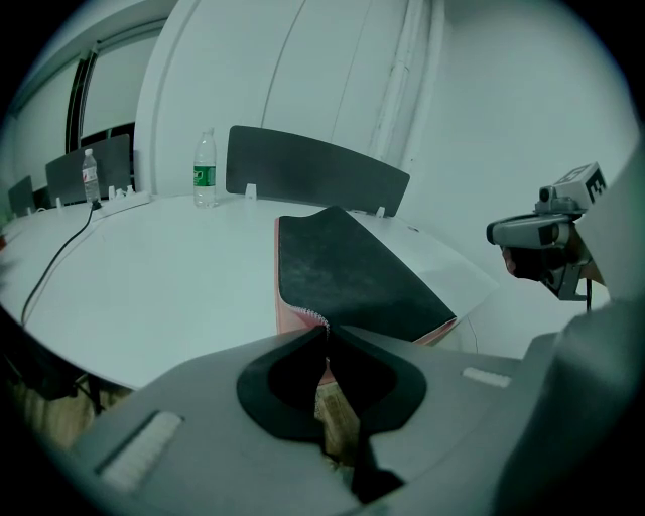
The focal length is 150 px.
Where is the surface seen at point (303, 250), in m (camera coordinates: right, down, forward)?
(-0.036, -0.010, 0.260)

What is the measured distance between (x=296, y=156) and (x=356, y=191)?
288mm

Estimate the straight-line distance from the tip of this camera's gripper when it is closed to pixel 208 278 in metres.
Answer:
0.173

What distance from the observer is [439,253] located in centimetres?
51.9

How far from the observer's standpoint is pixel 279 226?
33.5 centimetres

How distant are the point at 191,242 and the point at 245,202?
0.300m

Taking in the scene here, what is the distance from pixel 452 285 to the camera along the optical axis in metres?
0.317

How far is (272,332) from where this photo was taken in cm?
13.8

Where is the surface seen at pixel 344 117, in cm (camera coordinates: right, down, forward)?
(8.5, -61.0, 52.6)

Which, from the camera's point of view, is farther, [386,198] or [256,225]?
[386,198]

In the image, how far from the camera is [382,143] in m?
0.560

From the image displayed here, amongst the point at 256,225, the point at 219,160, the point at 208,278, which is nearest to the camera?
the point at 208,278

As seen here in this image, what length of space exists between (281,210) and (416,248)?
47.6cm

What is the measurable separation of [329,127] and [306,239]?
58.0 cm

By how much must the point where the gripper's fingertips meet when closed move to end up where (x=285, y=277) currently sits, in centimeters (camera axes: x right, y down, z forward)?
(-6.0, -2.5, 8.8)

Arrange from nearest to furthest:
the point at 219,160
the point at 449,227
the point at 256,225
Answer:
the point at 256,225, the point at 219,160, the point at 449,227

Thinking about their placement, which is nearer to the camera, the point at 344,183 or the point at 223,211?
the point at 223,211

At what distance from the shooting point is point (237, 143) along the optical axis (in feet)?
1.267

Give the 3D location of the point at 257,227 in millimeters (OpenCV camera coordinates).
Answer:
(-153, -66, 326)

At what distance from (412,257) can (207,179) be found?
607mm

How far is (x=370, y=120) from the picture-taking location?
1.821 ft

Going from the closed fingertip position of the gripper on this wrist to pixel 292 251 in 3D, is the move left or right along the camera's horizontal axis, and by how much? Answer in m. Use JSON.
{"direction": "left", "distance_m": 0.062}

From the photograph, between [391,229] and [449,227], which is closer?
[391,229]

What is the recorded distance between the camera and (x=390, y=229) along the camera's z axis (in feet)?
1.982

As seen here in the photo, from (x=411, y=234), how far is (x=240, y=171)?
0.740 metres

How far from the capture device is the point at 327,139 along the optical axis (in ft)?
1.865
